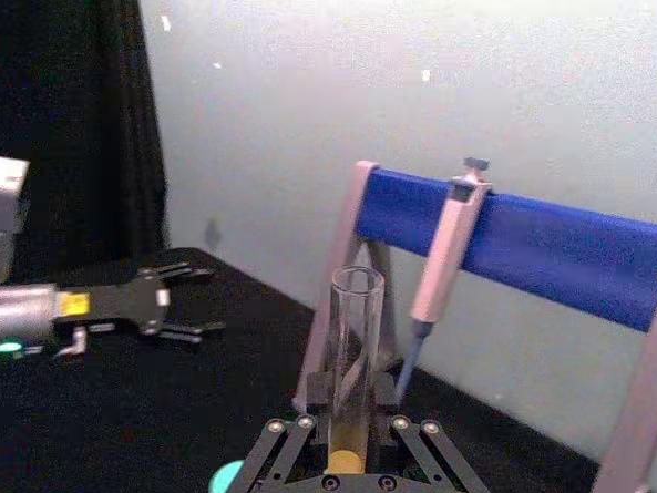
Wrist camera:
Prompt: If you stretched a string from the tube at (356, 347) straight to pixel (321, 59), how long would it be? Measure in centimetres. Roughly is fine. Spell it out.
Response: Fifty-four centimetres

Prompt: Give an estimate of the distance between pixel (12, 324) and pixel (360, 163). Measure in centimetres. Roughly is fine. Spell it out.
Response: Thirty-five centimetres

Prompt: From this vantage point, how far off is the tube at (356, 347)? Measure in centimetres. Roughly is fine. Spell it out.
Response: Thirteen centimetres

Prompt: Need to know the nearer one: pixel (12, 324) or pixel (337, 50).
Response: Pixel (12, 324)

Prompt: Range to pixel (360, 163)? Measure in centimetres. Roughly is fine. Spell it out.
Response: Forty-five centimetres

